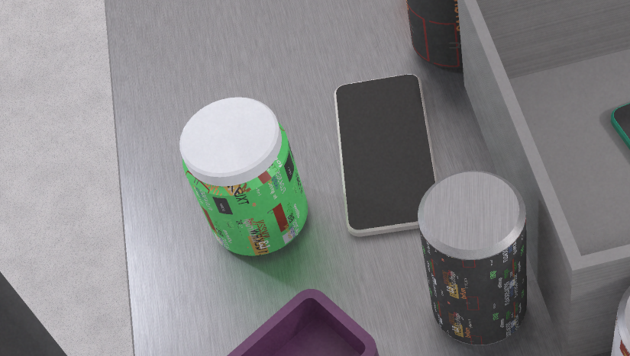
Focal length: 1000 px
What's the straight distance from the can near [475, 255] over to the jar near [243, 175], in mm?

Around 177 millimetres, point to point.

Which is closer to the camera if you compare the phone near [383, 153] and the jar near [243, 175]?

That would be the jar.

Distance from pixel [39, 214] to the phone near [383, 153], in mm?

Straight line: 1101 millimetres.

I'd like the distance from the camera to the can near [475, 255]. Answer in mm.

Its depth is about 595 millimetres.

